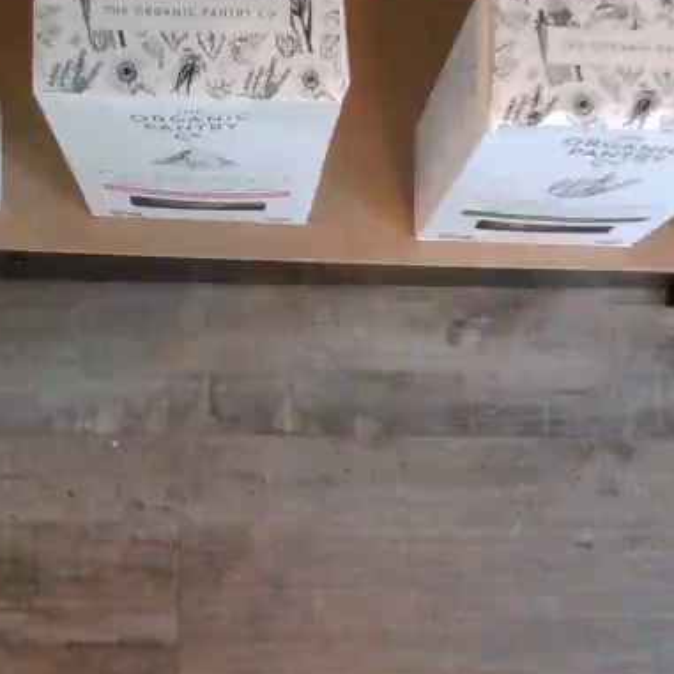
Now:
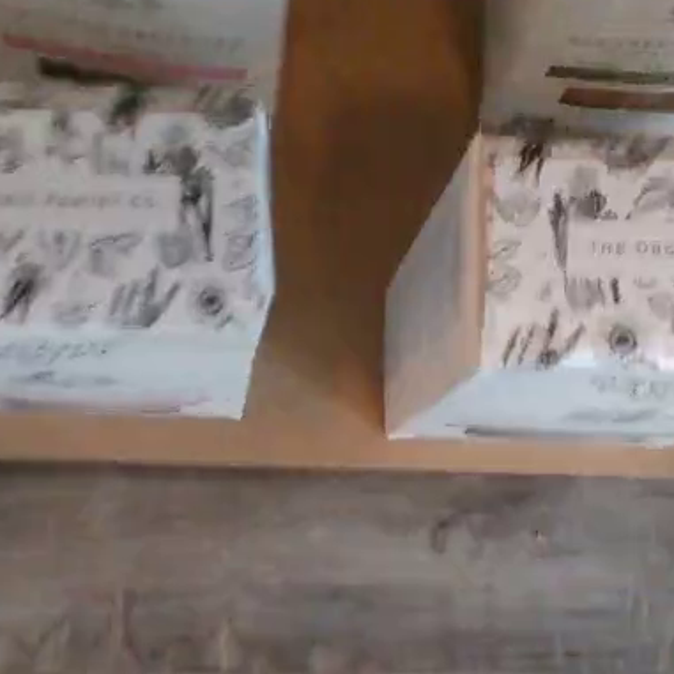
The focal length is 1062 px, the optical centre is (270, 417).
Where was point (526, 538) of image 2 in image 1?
[522, 336]
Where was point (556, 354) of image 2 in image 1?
[539, 114]
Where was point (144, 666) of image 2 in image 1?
[225, 428]
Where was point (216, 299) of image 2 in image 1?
[314, 79]
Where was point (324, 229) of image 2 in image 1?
[369, 80]
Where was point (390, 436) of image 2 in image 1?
[419, 238]
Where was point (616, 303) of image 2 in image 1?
[579, 81]
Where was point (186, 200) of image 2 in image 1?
[294, 13]
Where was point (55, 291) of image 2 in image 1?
[209, 73]
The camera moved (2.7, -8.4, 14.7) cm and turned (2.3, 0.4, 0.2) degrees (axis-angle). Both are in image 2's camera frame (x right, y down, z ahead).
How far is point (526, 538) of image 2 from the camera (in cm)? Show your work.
Same point in image 1: (522, 336)
Lens distortion: small
With the camera's turn undone = (522, 336) rotated by (-2.3, -0.4, -0.2) degrees = (513, 378)
Parallax in y = 378 - 538 = -160 px
Pixels from centre = 378 - 417 = -39 px
Depth = (focal length * move down - pixels from centre * move ahead) / parallax = (1062 * (-8.4) - (-39) * 14.7) / (-160) = (-8920.8 - (-573.3)) / (-160) = -8347.5 / (-160) = 52.2 cm
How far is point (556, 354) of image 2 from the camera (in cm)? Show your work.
Same point in image 1: (539, 114)
Lens distortion: small
With the camera's turn undone = (539, 114) rotated by (-2.3, -0.4, -0.2) degrees = (527, 159)
Parallax in y = 159 - 354 = -195 px
Pixels from centre = 159 - 417 = -258 px
Depth = (focal length * move down - pixels from centre * move ahead) / parallax = (1062 * (-8.4) - (-258) * 14.7) / (-195) = (-8920.8 - (-3792.6)) / (-195) = -5128.2 / (-195) = 26.3 cm
